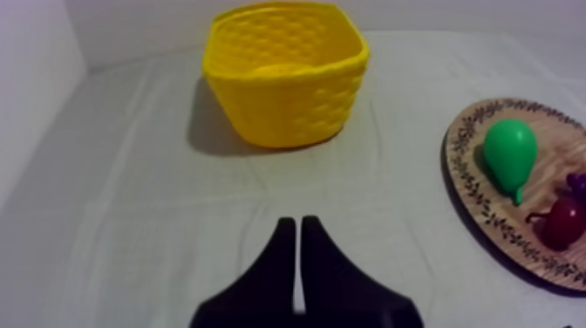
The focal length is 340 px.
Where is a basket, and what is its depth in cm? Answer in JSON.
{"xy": [285, 58], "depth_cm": 54.7}
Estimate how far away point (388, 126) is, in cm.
44.7
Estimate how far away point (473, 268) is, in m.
0.280
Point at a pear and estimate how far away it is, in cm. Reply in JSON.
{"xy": [509, 148], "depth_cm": 32.0}
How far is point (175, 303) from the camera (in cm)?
28.2
